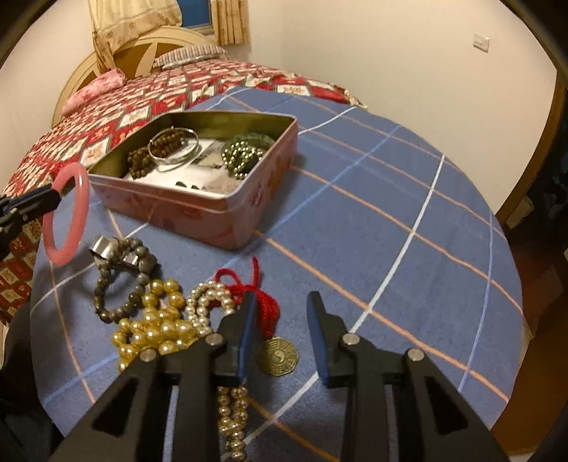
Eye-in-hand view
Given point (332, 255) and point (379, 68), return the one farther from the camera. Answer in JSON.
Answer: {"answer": "point (379, 68)"}
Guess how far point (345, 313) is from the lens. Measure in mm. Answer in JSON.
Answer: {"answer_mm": 130}
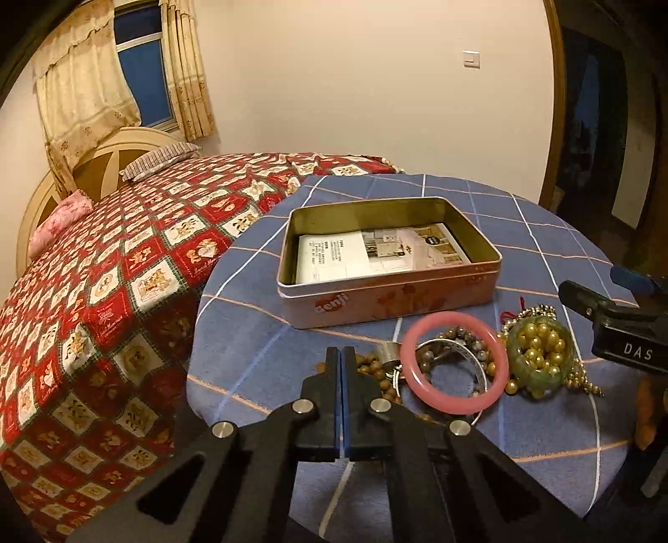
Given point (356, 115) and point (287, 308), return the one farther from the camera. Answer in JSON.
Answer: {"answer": "point (356, 115)"}
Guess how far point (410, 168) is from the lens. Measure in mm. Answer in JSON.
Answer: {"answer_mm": 1442}
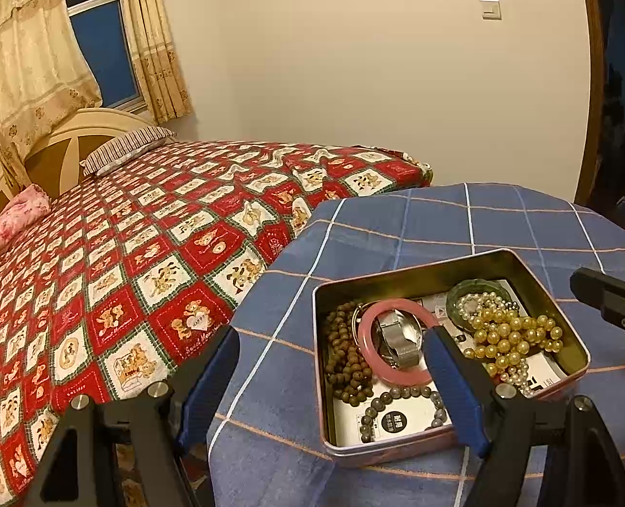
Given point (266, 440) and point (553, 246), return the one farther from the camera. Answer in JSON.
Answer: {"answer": "point (553, 246)"}
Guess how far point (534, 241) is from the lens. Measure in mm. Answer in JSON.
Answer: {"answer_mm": 307}
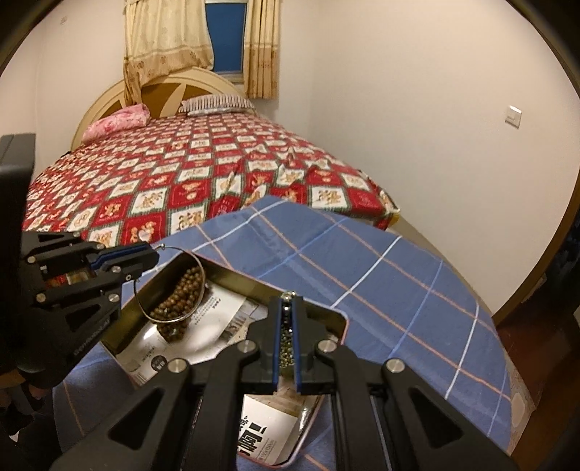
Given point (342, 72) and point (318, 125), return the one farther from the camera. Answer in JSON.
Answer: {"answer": "point (318, 125)"}
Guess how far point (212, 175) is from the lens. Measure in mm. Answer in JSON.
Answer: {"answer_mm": 487}
